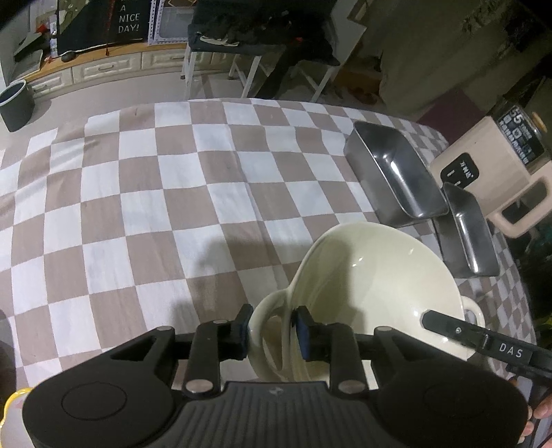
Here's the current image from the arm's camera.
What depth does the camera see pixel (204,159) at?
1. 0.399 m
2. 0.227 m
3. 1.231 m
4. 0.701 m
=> 2
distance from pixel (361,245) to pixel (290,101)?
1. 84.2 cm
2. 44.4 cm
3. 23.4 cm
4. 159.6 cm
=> 3
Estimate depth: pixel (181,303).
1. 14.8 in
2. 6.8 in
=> 2
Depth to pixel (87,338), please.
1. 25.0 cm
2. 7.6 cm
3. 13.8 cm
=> 3
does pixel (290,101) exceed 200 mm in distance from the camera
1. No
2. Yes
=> 2
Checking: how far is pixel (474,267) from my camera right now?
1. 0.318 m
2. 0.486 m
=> 1
